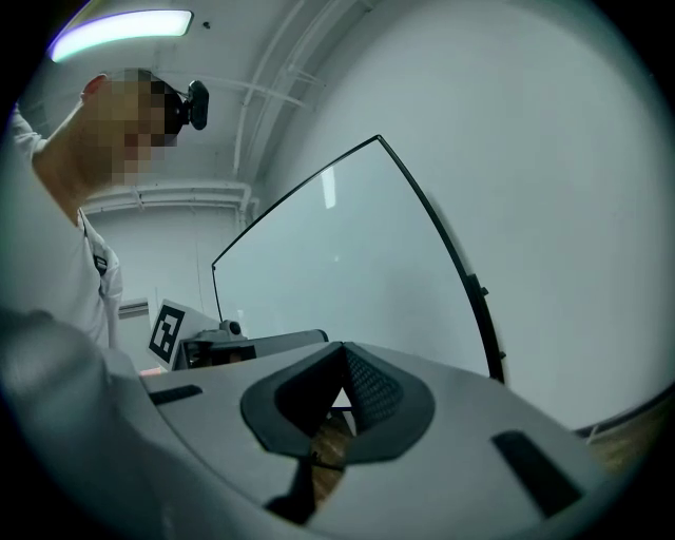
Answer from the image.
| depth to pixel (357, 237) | 50.0 centimeters |
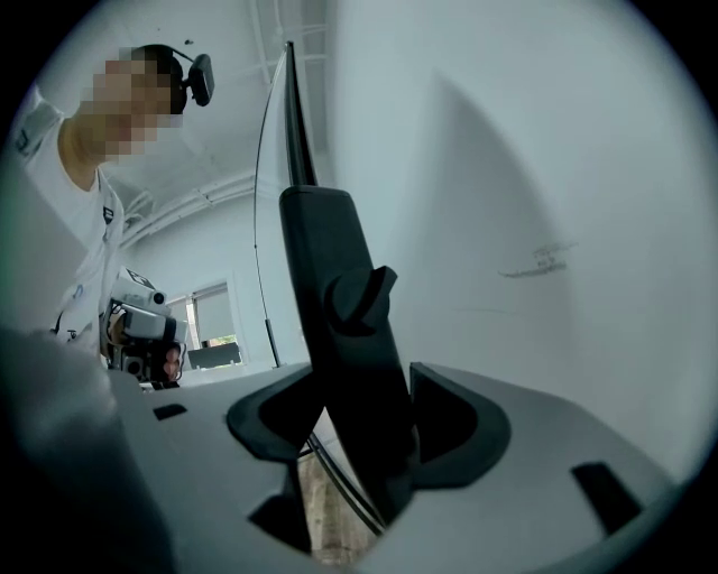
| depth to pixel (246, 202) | 179.9 centimeters |
